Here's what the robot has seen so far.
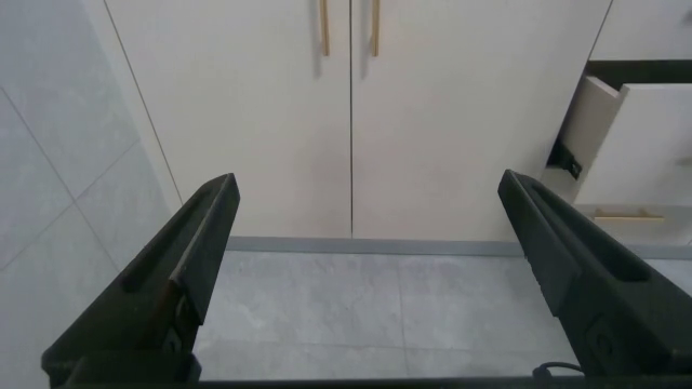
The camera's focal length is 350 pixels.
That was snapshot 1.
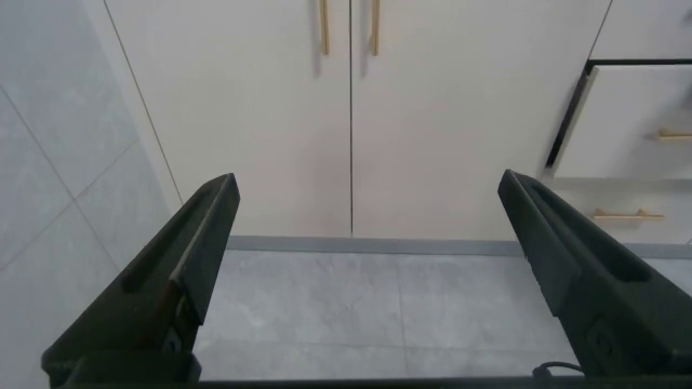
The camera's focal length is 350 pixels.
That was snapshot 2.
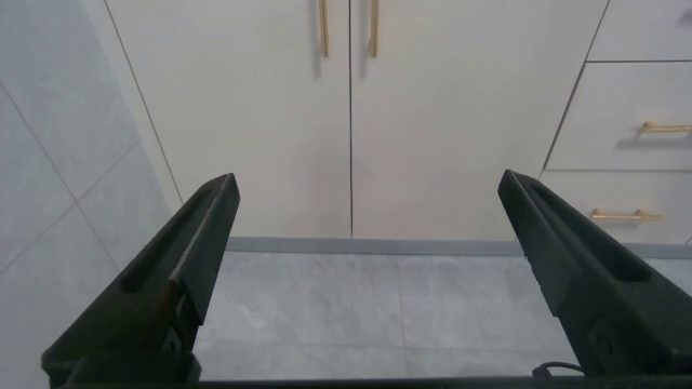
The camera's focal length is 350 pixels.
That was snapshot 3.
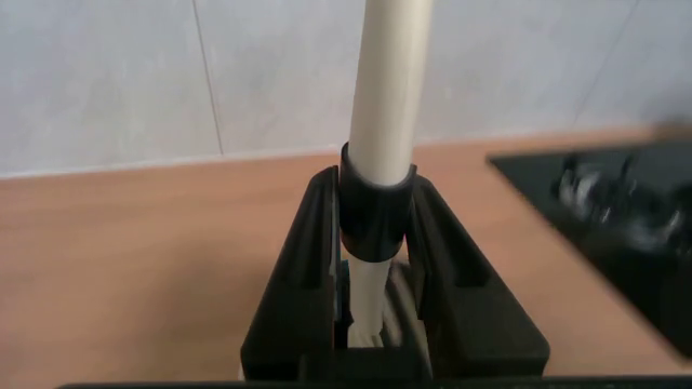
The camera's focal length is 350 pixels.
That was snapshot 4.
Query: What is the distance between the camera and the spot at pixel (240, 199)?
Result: ~55 cm
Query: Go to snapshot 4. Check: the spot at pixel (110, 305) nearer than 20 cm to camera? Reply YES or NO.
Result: NO
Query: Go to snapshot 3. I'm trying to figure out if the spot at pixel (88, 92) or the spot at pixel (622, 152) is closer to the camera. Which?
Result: The spot at pixel (88, 92)
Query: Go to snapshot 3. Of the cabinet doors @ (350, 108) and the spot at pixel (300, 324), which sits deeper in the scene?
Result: The spot at pixel (300, 324)
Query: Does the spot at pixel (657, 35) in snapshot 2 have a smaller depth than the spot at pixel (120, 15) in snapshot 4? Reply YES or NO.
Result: NO
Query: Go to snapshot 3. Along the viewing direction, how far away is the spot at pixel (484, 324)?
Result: ~87 cm
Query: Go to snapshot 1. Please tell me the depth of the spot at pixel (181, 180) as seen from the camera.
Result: ~80 cm
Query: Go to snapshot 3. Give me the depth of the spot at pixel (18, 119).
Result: ~46 cm
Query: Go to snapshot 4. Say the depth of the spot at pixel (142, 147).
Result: ~61 cm
